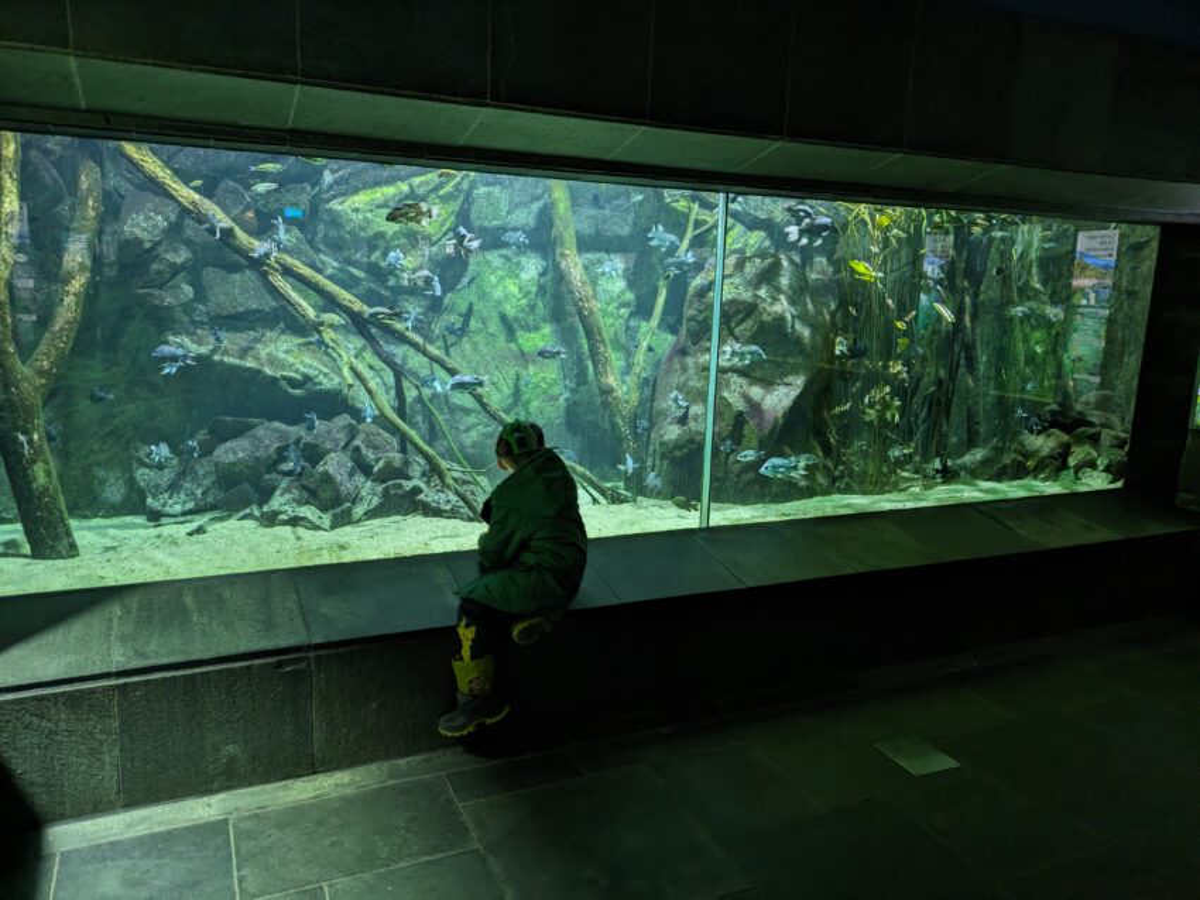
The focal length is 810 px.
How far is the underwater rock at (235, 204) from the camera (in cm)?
414.1
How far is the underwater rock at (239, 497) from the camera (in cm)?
430.9
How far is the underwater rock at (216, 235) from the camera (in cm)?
413.3
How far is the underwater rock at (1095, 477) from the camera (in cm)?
676.2
